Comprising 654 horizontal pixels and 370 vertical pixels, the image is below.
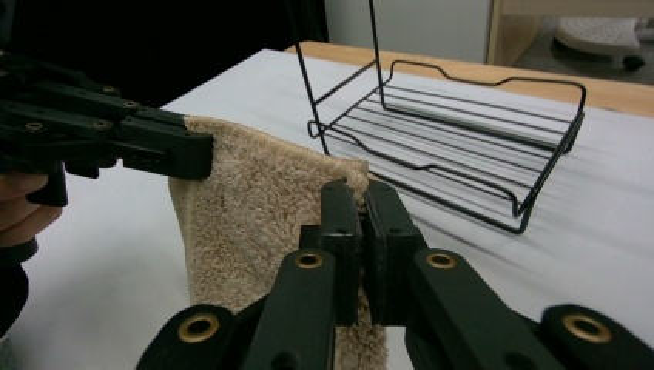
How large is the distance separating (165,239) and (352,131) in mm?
229

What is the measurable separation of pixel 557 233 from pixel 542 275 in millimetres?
40

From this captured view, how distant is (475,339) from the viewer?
48 millimetres

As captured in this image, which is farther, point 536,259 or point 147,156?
point 536,259

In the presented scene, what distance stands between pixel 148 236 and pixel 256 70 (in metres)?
0.372

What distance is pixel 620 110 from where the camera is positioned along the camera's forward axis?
34.9cm

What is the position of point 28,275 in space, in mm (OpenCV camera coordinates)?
(-290, 88, 325)

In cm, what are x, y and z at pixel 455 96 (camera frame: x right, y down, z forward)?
(15.4, -10.5, 39.8)

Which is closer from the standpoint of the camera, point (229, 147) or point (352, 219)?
point (352, 219)

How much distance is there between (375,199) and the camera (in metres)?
0.092

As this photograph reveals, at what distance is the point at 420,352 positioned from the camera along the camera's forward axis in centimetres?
6.7

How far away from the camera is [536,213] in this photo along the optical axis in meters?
0.258

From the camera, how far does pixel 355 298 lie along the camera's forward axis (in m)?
0.079

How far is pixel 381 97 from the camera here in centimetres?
40.2

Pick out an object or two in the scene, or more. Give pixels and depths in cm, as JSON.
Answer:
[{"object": "towel", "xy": [255, 208], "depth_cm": 14.4}]

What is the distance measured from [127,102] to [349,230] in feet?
0.495

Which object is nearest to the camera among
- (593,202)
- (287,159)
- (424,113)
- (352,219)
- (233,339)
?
(233,339)

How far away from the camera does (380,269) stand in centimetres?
7.7
